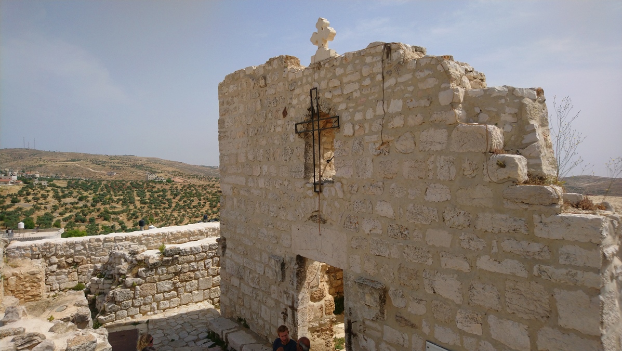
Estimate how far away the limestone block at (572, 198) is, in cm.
281.1
